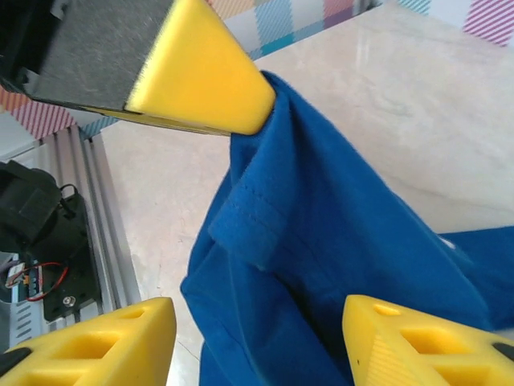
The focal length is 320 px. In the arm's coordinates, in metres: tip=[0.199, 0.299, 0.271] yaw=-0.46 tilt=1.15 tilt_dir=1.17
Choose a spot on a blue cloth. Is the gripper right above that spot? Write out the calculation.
Blue cloth: at (337, 232)
Going straight down, the gripper lands: below the image
Offset right in the image: about 0.027 m
Offset up in the image: about 0.028 m
Image right, in the arm's axes = (cos(yaw), sin(yaw)) = (cos(-0.46), sin(-0.46)) = (0.896, -0.444)
Image up, in the arm's axes = (-sin(yaw), cos(yaw)) = (0.444, 0.896)
Move = offset right * image right + offset up * image up = 0.027 * (0.896, -0.444) + 0.028 * (0.444, 0.896) = (0.037, 0.013) m
Goal = tip + move = (0.199, 0.299) + (0.037, 0.013) = (0.236, 0.312) m
Length of the move = sqrt(0.037^2 + 0.013^2) = 0.039 m
Lined up (within 0.02 m)? 0.039 >= 0.02, so no
